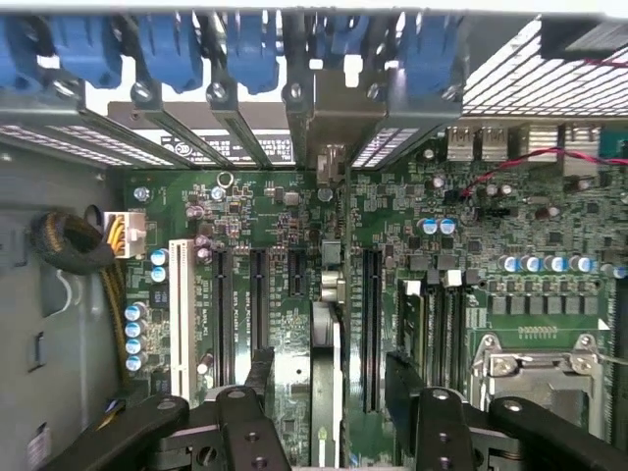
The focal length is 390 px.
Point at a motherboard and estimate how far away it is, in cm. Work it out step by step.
Position in the image: (489, 282)
Edges: (130, 310), (615, 291)
Size in pixels = √((615 − 130)² + (310 − 291)²) = 485 px
True size ≈ 26.8 cm
Distance from the camera = focal length × true size / size in pixels = 390 × 26.8 / 485 = 21.6 cm
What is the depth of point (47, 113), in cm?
10.3
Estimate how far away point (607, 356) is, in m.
0.216
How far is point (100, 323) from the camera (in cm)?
19.9
